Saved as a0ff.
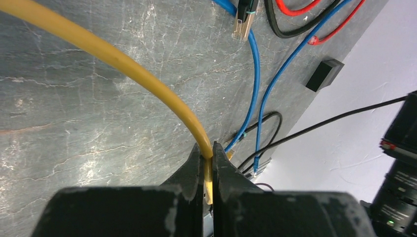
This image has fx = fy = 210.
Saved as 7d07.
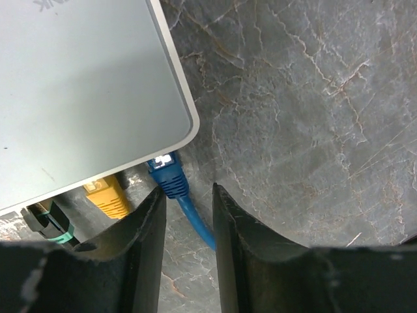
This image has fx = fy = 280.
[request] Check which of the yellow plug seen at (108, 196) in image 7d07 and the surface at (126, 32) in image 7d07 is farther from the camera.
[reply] The yellow plug seen at (108, 196) in image 7d07.
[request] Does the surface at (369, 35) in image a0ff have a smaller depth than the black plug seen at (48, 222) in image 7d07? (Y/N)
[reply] N.
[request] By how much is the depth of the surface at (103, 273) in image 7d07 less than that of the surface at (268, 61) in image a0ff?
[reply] 230 mm.
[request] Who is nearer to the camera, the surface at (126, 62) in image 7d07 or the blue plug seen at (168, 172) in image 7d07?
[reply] The surface at (126, 62) in image 7d07.
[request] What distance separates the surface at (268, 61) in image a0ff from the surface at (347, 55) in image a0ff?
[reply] 582 mm.
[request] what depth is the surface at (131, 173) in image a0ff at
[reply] 205 mm.
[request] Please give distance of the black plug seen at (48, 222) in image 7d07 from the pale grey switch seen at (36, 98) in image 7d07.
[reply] 67 mm.
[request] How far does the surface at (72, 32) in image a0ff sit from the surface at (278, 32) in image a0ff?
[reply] 213 mm.
